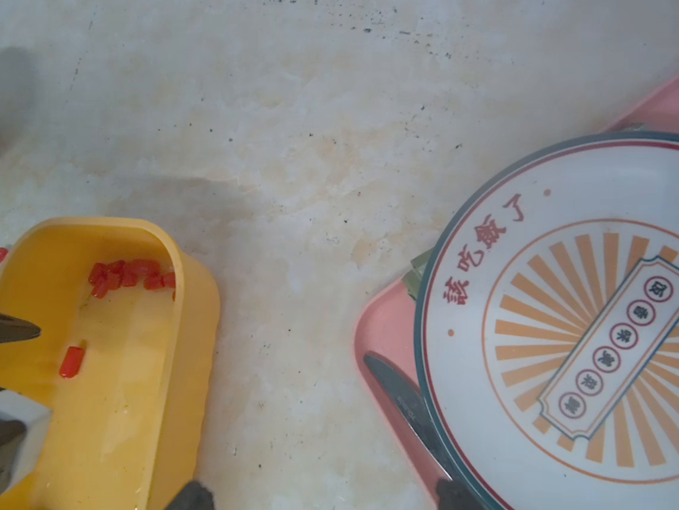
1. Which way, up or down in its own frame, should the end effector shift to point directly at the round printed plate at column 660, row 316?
down
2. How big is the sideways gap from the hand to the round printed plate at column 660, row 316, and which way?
right by 0.171 meters
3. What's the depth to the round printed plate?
around 0.206 meters
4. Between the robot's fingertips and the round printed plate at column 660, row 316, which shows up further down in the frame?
the robot's fingertips
